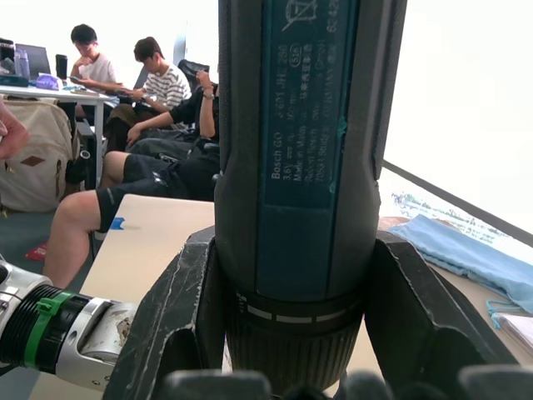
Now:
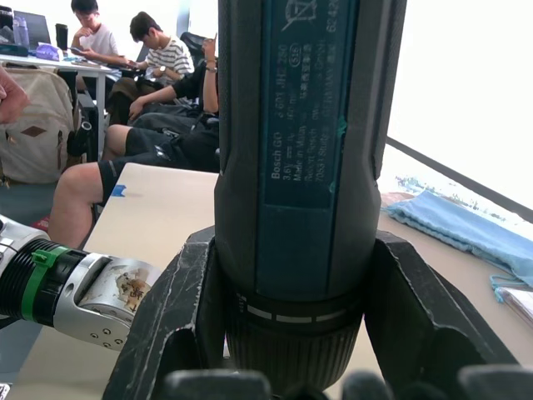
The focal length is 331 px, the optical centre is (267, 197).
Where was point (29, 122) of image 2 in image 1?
[28, 152]
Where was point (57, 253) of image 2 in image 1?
[61, 300]
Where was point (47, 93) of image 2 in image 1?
[47, 124]
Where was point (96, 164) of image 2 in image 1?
[94, 192]
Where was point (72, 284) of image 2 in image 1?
[75, 332]
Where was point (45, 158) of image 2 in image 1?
[43, 187]
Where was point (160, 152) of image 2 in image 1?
[157, 179]
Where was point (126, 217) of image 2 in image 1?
[125, 251]
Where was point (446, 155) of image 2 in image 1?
[439, 177]
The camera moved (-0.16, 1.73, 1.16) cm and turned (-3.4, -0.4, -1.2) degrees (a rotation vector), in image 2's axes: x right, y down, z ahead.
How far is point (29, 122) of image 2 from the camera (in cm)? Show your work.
In image 1: (28, 152)
Lens distortion: small
Corrected for the turn = (28, 152) rotated by (3.4, 0.4, 1.2) degrees = (30, 127)
Shift in y = 127 - 122 = 5 px, too small to triangulate
Depth ≈ 109.2 cm
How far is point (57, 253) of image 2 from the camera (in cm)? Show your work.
In image 1: (61, 300)
Lens distortion: small
Corrected for the turn = (61, 300) rotated by (3.4, 0.4, 1.2) degrees = (66, 274)
Shift in y = 274 - 253 = 21 px
Pixels from centre = 274 - 197 = 77 px
Depth = (focal length × move down - pixels from centre × move ahead) / shift = (331 × 1.73 - 77 × 1.16) / 21 = (572.63 - 89.32) / 21 = 483.31 / 21 = 23.0 cm
